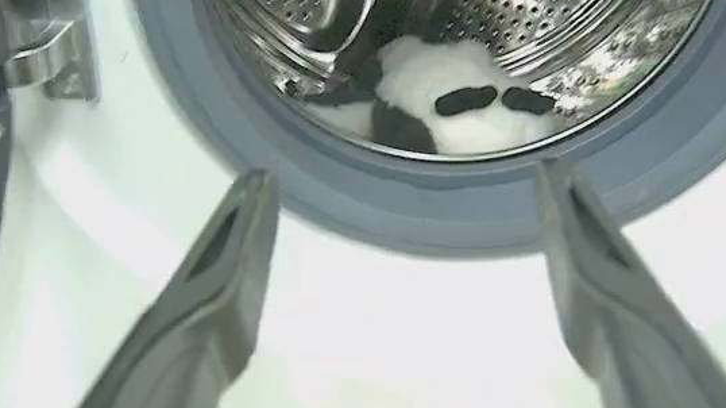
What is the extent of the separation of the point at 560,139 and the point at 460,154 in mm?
70

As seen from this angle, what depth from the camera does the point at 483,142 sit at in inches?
19.65

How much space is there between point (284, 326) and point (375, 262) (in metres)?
0.07

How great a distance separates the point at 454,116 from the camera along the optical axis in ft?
1.71

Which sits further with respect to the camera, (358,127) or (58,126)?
(358,127)

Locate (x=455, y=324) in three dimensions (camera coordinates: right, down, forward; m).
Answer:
(0.061, 0.078, 0.434)

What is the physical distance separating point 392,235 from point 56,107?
7.92 inches

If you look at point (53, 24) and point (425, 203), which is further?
point (425, 203)

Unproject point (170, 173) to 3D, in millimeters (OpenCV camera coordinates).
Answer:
(-109, -18, 389)

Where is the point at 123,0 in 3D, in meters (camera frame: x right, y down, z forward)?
(-0.119, -0.102, 0.335)

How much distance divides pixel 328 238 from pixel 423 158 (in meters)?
0.10

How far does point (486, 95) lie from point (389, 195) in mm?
144

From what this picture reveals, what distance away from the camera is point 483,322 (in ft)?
1.42

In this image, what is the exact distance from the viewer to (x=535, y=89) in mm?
509

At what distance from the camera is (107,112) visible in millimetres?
369

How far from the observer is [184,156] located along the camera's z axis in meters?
0.38

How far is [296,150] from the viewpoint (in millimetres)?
399

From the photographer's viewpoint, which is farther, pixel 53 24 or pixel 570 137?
pixel 570 137

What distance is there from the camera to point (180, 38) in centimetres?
34.1

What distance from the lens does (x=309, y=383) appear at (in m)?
0.45

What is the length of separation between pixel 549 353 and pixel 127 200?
0.28 m
